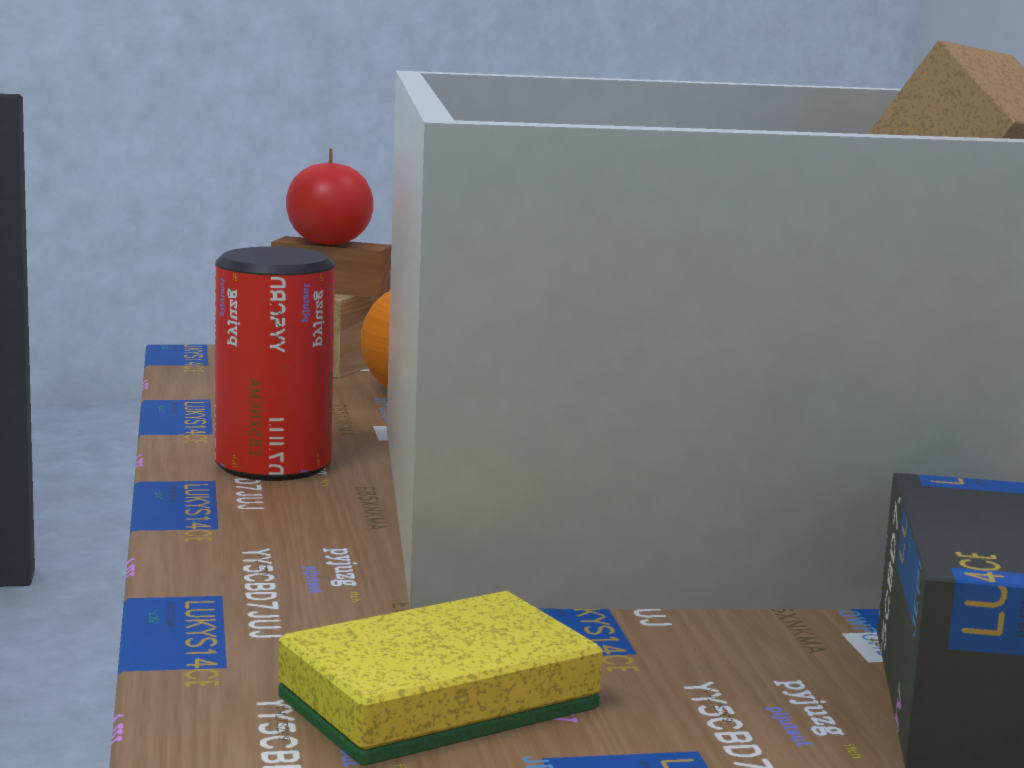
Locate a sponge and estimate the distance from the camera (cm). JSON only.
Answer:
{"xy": [437, 675], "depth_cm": 65.3}

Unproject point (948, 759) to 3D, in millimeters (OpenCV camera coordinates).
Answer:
(164, 141, 649)

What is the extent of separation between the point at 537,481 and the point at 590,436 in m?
0.031

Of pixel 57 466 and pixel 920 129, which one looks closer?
pixel 920 129

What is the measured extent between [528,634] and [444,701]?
2.35 inches

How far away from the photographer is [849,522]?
31.54 inches

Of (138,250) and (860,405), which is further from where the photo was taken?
(138,250)

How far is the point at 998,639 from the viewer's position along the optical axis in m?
0.636

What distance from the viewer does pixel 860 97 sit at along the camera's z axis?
3.423ft

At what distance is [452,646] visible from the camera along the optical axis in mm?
681

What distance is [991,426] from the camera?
0.797 m

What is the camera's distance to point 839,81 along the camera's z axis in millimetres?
4527

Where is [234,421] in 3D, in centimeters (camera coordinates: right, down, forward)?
(-15.3, 2.1, 95.7)

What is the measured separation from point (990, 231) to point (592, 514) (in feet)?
0.717

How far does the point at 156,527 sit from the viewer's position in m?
0.881

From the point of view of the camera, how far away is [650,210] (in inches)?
29.71

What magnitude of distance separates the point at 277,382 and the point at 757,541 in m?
0.293

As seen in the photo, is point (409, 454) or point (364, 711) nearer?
point (364, 711)
